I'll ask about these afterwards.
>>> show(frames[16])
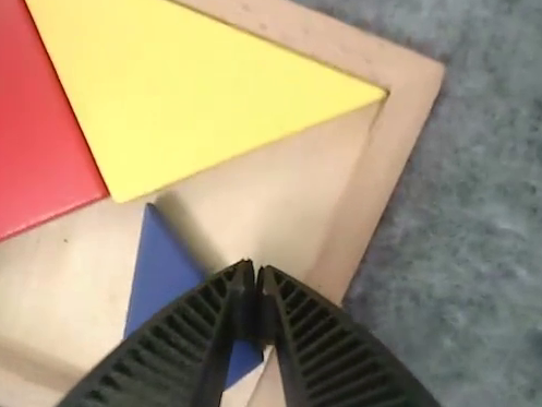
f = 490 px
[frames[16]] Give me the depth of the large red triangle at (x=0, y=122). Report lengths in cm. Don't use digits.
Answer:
Twelve centimetres.
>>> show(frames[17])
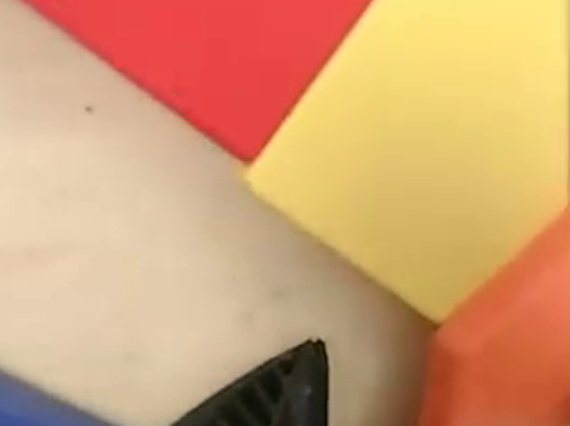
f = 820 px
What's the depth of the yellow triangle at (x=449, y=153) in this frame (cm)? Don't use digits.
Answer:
Twelve centimetres.
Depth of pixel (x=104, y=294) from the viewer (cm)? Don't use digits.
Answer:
Twelve centimetres.
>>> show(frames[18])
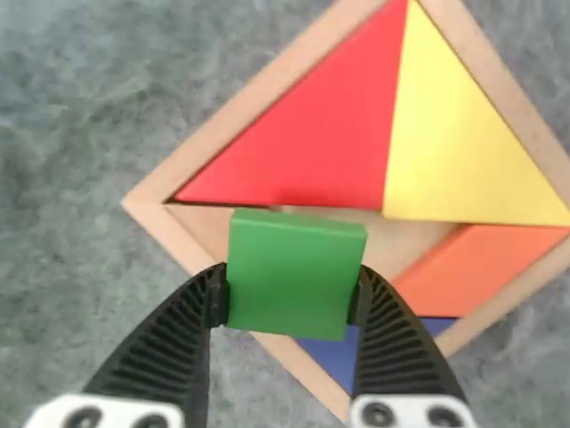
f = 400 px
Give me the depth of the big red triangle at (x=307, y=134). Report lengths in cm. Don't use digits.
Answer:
Fourteen centimetres.
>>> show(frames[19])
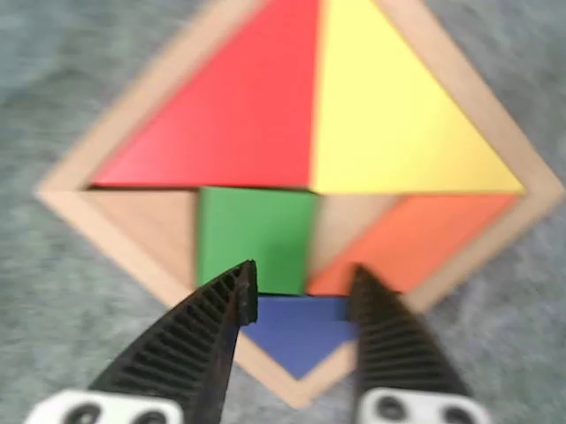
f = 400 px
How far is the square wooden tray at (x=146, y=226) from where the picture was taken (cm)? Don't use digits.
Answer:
Fourteen centimetres.
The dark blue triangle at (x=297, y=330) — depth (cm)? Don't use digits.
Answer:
Fifteen centimetres.
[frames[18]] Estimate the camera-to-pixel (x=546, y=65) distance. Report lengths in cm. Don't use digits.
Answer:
Fourteen centimetres.
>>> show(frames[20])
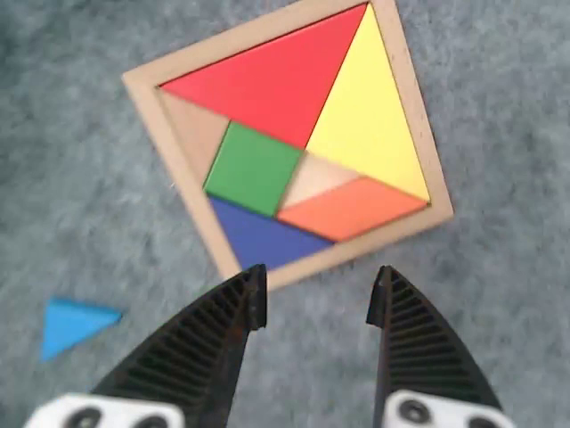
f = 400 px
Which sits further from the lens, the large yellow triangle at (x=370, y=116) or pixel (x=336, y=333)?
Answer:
Pixel (x=336, y=333).
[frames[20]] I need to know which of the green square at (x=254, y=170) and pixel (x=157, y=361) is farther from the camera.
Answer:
The green square at (x=254, y=170).
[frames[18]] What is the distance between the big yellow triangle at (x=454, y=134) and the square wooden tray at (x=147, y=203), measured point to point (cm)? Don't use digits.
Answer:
Eleven centimetres.
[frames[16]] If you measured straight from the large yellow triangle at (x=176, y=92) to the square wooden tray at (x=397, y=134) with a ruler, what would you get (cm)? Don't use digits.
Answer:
Five centimetres.
